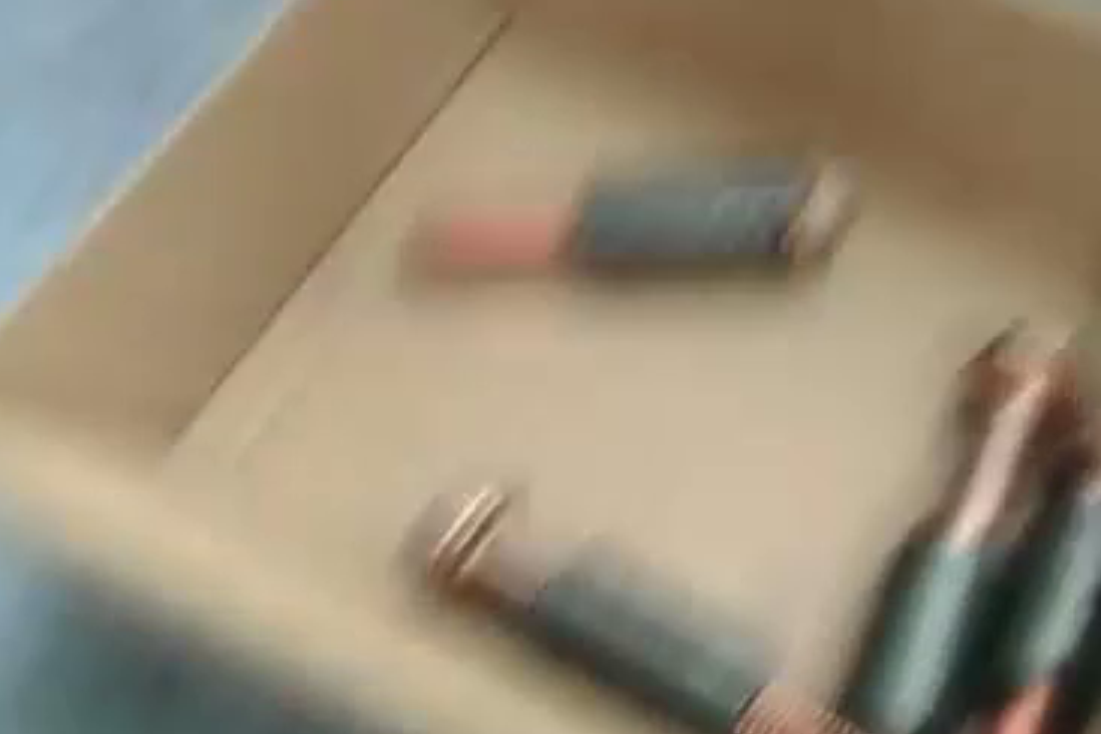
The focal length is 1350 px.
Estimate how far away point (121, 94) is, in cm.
25.5
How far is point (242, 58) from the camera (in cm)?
19.2
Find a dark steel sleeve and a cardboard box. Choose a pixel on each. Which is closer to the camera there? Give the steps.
Dark steel sleeve: at (600, 618), depth ~ 19.7 cm
Cardboard box: at (218, 407), depth ~ 22.1 cm
Compare the depths: 19.7 < 22.1
Closer: dark steel sleeve
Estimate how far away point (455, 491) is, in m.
0.22
